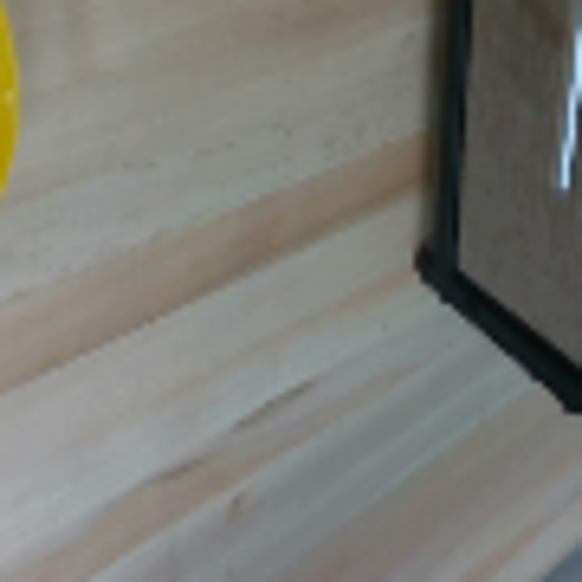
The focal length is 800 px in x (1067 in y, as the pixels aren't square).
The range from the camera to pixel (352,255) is 539 mm.
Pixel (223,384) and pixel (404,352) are 156 mm apart.
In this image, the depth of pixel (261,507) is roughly 553 mm.
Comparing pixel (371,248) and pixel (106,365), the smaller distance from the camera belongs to pixel (106,365).
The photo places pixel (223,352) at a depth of 499 mm.
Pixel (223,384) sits 505 mm from the camera.
